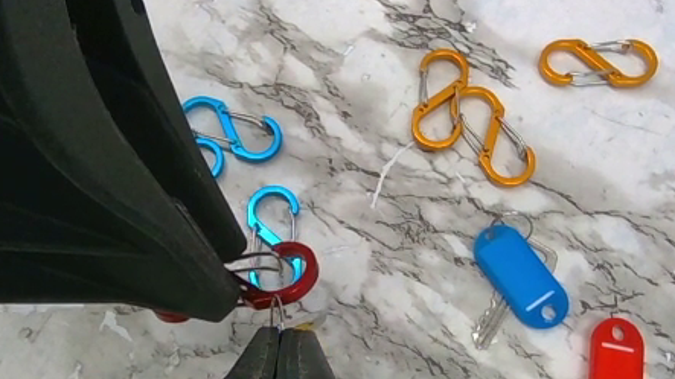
<question>Which way should the red-tagged key located at (617, 358) slide to reach the nearer side edge of the photo, right or left?</question>
<answer>right</answer>
<question>Would a coin placed midway between the red-tagged key located at (617, 358) and the blue-tagged key located at (509, 262) be on the left of the blue-tagged key located at (509, 262) in the photo?</question>
<answer>no</answer>
<question>Sliding the blue-tagged key located at (509, 262) straight sideways out of the frame, which way is the shorter trip, left or right?</question>
<answer>right</answer>
<question>If you convert top-origin pixel y to y-up coordinates using y' = height - y, which has the larger y', the blue-tagged key located at (509, 262) or the red-tagged key located at (617, 358)?</question>
<answer>the blue-tagged key</answer>
<question>To centre the small metal key located at (485, 331) in the photo, should the camera be panned right or left?</question>
<answer>right</answer>
